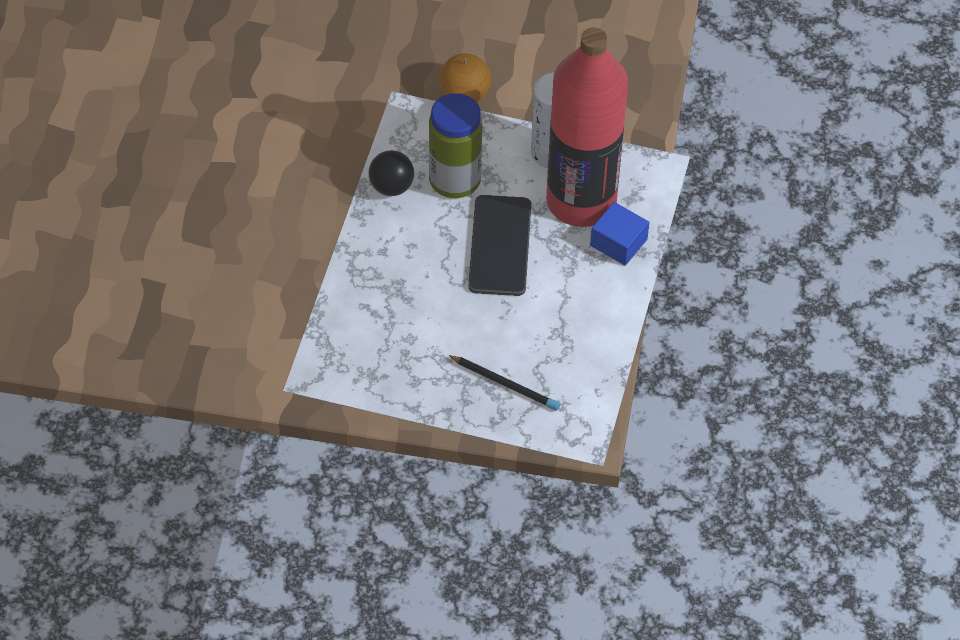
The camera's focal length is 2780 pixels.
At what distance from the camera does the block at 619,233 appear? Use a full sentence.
Seen from the camera, the block at 619,233 lies at a depth of 3.37 metres.
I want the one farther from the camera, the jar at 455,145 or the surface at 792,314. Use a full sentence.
Comparing how far the jar at 455,145 and the surface at 792,314 are from the camera, the farther is the surface at 792,314.
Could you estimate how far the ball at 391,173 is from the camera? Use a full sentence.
From the lens, the ball at 391,173 is about 3.40 metres away.
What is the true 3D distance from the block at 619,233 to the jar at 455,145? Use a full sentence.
The straight-line distance between the block at 619,233 and the jar at 455,145 is 0.23 metres.
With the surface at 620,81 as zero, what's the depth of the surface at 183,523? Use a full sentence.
Measured from the camera, the surface at 183,523 sits behind the surface at 620,81 by 0.67 metres.
